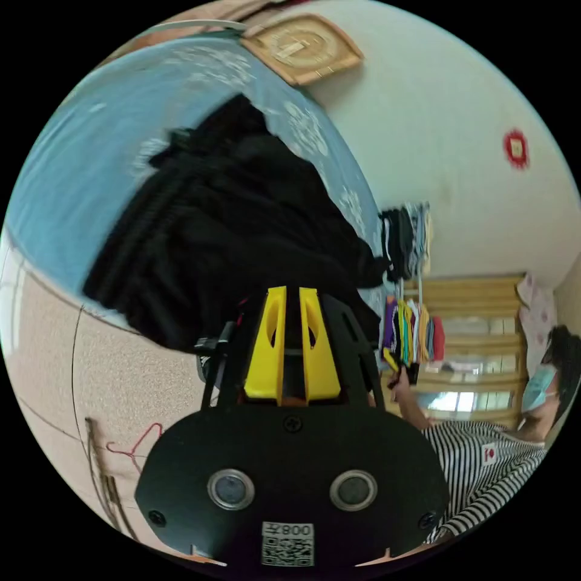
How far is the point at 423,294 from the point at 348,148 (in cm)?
178.4

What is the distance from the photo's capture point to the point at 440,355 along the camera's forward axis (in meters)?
1.090

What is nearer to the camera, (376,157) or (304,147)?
(304,147)

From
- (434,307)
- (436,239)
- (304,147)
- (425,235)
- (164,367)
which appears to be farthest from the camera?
(434,307)

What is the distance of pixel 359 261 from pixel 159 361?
998 mm

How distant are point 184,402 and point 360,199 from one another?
4.621 feet

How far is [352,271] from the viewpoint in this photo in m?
0.603

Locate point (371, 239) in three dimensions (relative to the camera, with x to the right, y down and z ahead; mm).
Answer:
(446, -314, 878)

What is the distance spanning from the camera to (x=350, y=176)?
27.35 inches

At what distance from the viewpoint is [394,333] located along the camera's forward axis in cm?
100.3

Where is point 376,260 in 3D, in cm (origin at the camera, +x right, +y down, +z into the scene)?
(45.4, -18.7, 84.5)

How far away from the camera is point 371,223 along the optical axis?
35.60 inches

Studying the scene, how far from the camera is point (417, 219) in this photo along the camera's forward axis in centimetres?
84.8

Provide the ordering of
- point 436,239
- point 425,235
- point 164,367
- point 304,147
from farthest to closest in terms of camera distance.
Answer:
point 436,239
point 425,235
point 164,367
point 304,147

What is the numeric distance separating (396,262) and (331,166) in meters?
0.702

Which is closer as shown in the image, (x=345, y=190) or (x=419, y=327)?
(x=345, y=190)

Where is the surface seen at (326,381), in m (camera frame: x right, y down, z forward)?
(0.014, 0.036, 0.066)

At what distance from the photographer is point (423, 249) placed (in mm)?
795

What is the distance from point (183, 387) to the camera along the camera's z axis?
2.208 ft

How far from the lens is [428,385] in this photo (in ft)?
4.389

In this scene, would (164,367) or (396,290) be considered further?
(396,290)

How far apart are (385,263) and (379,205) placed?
535 mm

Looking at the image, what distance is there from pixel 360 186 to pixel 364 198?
0.074 metres
